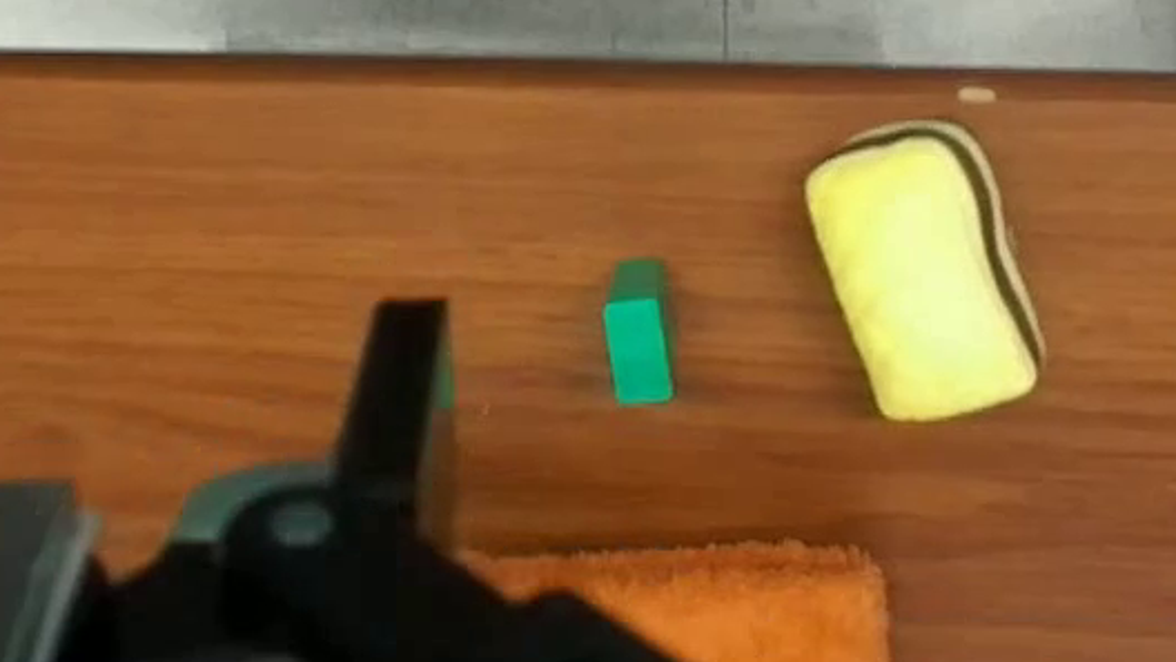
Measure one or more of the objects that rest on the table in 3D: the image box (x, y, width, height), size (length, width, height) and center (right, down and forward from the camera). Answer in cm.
- green block: [604, 259, 71, 147], [3.7, 1.8, 5.2], [1.6, -0.2, 47.7] cm

